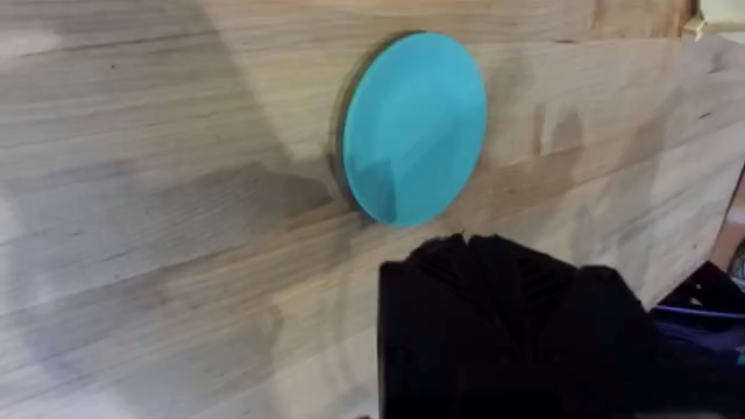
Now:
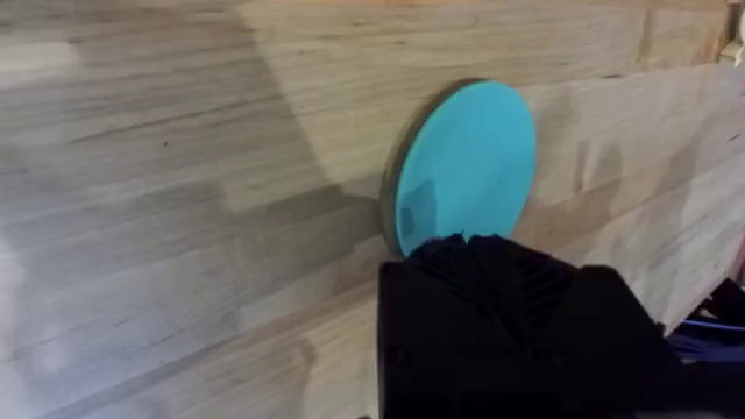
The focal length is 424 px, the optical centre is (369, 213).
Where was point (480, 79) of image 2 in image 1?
[426, 31]
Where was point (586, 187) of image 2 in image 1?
[545, 151]
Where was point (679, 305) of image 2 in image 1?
[656, 285]
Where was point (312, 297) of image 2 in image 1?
[264, 230]
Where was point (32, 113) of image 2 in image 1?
out of view
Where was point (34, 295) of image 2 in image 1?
out of view
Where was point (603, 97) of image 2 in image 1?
[557, 61]
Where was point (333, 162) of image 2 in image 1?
[278, 100]
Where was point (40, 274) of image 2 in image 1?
out of view
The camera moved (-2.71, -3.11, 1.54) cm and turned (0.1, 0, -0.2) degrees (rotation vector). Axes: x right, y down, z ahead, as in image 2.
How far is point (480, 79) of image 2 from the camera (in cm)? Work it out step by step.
Match in image 1: (426, 31)
Lens distortion: small
With the camera's turn undone = (426, 31) rotated by (-0.1, 0, 0.2) degrees = (427, 32)
Shift in x = 427 - 480 = -53 px
Pixels from centre = 427 - 369 = 58 px
Depth = (focal length * move right - pixels from centre * move ahead) / shift = (424 * (-2.71) - 58 * 1.54) / (-53) = (-1149.04 - 89.32) / (-53) = -1238.36 / (-53) = 23.4 cm
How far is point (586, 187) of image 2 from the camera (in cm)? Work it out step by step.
Match in image 1: (545, 151)
Lens distortion: small
With the camera's turn undone = (545, 151) rotated by (-0.1, 0, 0.2) degrees = (545, 152)
Shift in x = 545 - 586 = -41 px
Pixels from centre = 545 - 369 = 176 px
Depth = (focal length * move right - pixels from centre * move ahead) / shift = (424 * (-2.71) - 176 * 1.54) / (-41) = (-1149.04 - 271.04) / (-41) = -1420.08 / (-41) = 34.6 cm
